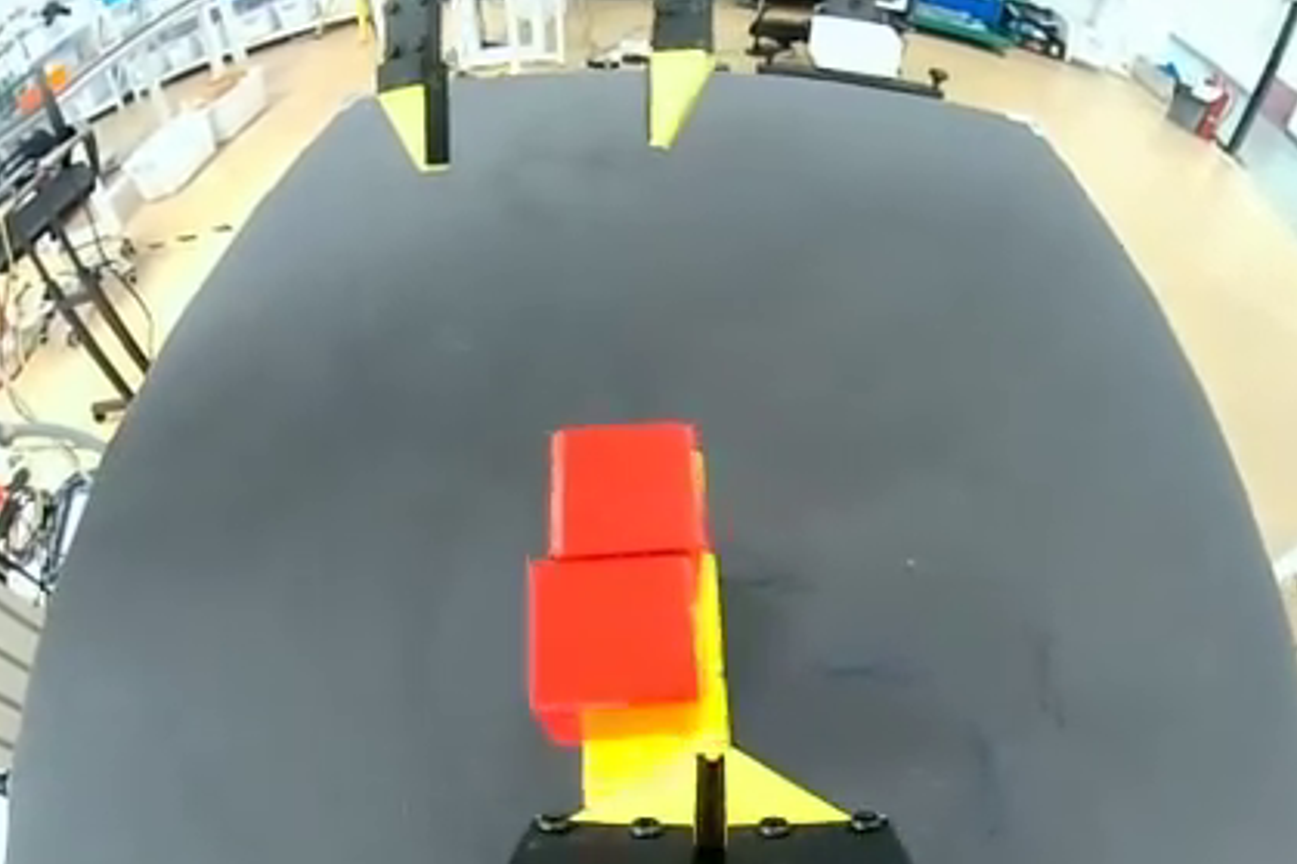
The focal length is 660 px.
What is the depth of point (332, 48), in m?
2.443
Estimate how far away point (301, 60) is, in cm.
238.9
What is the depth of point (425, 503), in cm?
25.6
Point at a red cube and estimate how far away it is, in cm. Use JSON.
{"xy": [623, 478], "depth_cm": 13.1}
